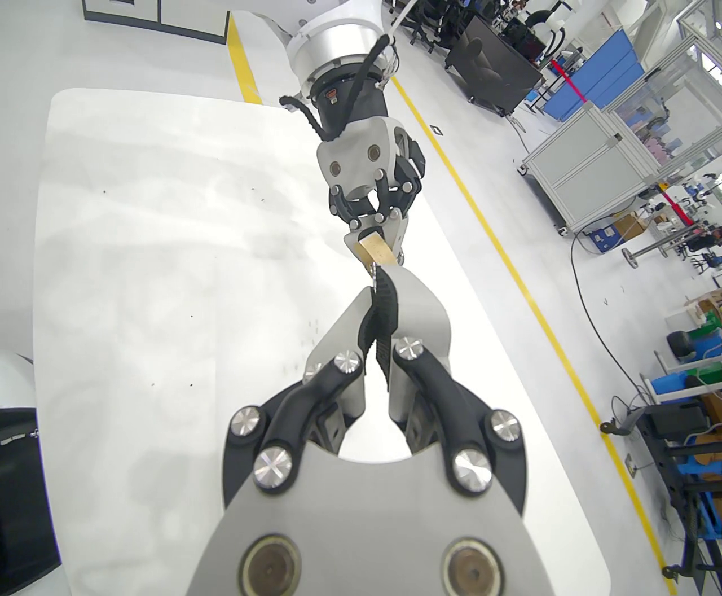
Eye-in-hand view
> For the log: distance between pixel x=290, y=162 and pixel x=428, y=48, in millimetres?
~4607 millimetres
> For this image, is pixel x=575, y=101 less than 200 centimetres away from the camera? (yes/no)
no
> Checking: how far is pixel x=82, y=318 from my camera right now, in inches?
~9.9 inches
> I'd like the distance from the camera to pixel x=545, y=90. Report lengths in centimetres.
~485.4 centimetres
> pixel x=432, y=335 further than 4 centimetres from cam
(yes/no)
yes
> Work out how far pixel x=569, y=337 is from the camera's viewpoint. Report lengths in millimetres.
~1846 millimetres
